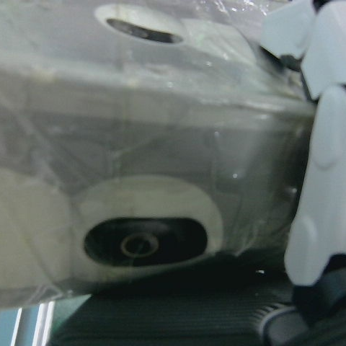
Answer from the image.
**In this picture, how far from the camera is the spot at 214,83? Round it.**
~0.10m

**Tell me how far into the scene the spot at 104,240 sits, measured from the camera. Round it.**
~0.10m

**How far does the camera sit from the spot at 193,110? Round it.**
~0.09m

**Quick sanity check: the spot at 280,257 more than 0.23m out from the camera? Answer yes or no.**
no

